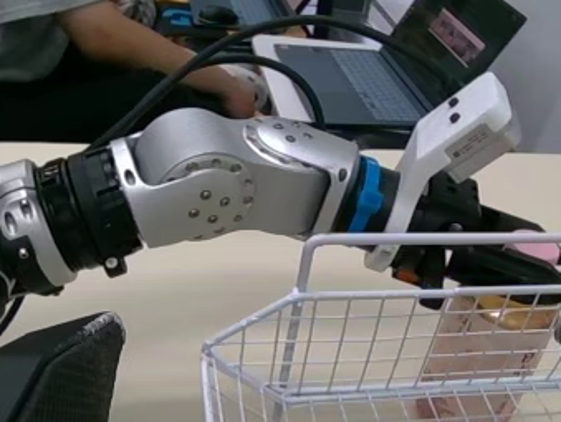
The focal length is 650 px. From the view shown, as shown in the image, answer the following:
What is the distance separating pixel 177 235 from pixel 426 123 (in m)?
0.152

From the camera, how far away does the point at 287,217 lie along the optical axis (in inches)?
13.98

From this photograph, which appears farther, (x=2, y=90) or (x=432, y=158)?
(x=2, y=90)

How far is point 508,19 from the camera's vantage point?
1.074 m

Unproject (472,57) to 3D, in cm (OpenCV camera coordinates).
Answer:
(32.3, -25.9, 111.4)

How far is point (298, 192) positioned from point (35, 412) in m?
0.281

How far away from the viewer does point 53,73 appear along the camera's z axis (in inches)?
42.00

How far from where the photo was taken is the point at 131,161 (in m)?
0.326

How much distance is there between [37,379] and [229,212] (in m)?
0.266

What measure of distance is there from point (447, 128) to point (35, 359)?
0.300 m

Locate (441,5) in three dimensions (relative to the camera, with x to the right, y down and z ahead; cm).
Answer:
(28.8, -36.9, 119.9)

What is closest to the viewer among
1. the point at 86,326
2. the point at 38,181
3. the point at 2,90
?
the point at 86,326

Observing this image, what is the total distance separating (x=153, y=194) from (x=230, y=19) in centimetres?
131.3

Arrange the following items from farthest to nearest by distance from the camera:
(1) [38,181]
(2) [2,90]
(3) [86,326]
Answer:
(2) [2,90]
(1) [38,181]
(3) [86,326]

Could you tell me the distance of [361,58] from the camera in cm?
127.2

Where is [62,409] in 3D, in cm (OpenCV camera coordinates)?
(-2.6, 2.3, 7.5)

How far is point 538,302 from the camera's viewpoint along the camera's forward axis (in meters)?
0.347

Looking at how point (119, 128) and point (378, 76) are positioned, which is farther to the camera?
point (378, 76)

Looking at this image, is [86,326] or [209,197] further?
[209,197]

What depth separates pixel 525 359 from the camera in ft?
1.255

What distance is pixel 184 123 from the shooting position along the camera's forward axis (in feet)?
1.071

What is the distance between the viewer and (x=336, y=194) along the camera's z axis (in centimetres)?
34.6

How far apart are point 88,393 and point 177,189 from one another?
0.782ft
